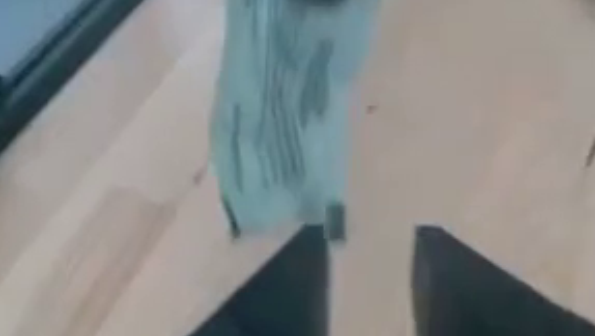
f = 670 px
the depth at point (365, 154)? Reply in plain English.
Point (365, 154) sits 10.5 inches from the camera.

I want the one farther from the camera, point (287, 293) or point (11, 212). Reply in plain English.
Ranking point (287, 293) and point (11, 212) by depth, the farther comes out as point (11, 212).

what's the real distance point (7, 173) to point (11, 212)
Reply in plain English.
Going straight from point (7, 173) to point (11, 212) covers 0.9 inches.

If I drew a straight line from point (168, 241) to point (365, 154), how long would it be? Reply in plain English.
A string stretched from point (168, 241) to point (365, 154) would measure 3.2 inches.

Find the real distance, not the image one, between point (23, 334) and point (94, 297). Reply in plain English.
A string stretched from point (23, 334) to point (94, 297) would measure 1.0 inches.

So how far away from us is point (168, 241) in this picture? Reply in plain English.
The camera sees point (168, 241) at a depth of 9.9 inches.

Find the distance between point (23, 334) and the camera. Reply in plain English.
By my estimate, point (23, 334) is 9.2 inches from the camera.

